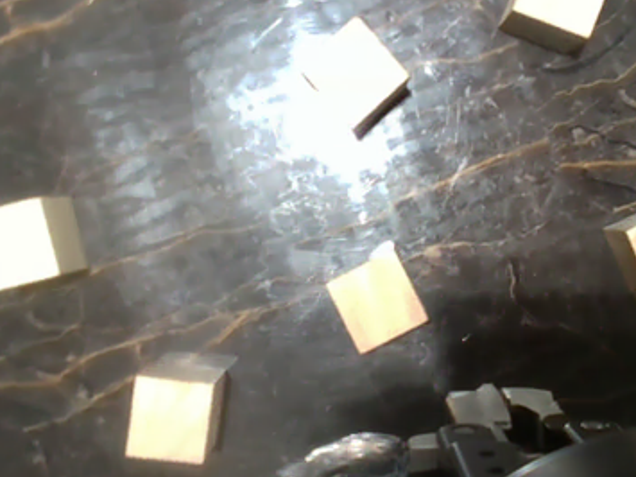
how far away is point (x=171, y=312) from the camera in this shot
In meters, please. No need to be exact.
Around 0.34 meters
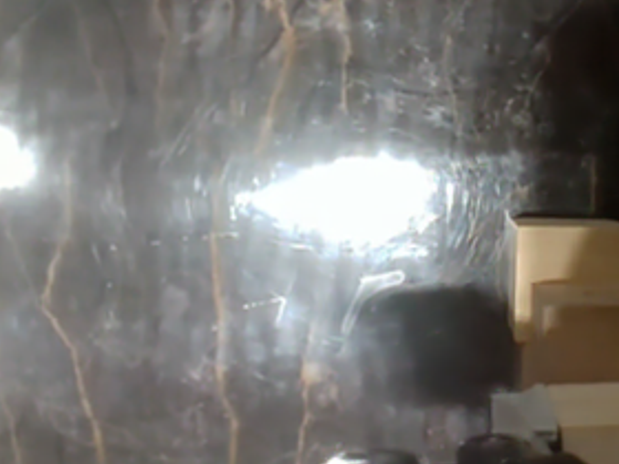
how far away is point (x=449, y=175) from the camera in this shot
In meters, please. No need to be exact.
Around 0.28 meters
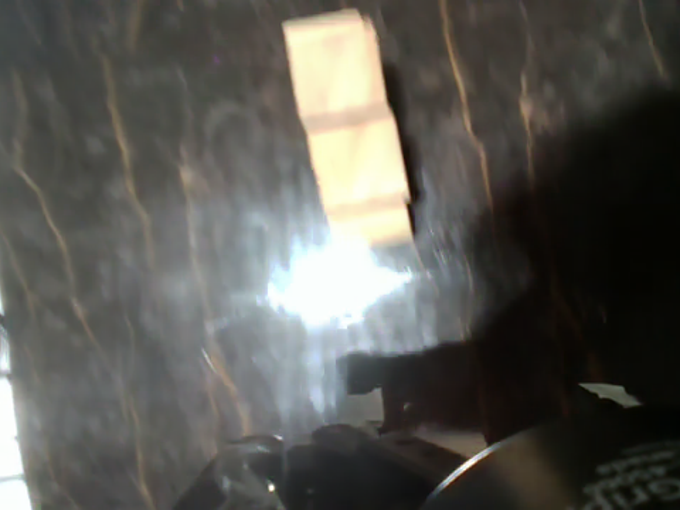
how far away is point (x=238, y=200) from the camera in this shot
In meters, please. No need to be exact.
Around 0.28 meters
